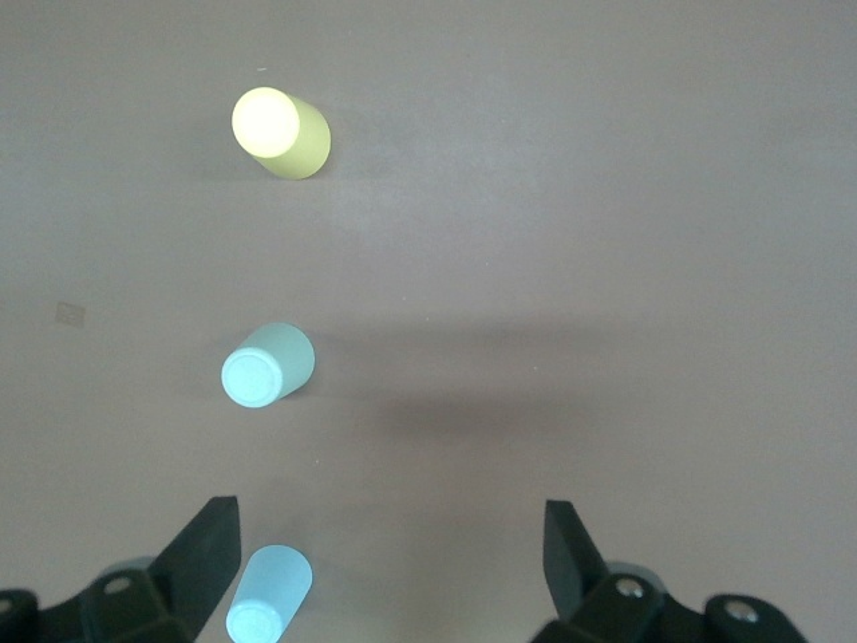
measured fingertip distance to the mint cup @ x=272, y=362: 33 cm.
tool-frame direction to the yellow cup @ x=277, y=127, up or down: Up.
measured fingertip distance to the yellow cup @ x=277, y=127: 36 cm.
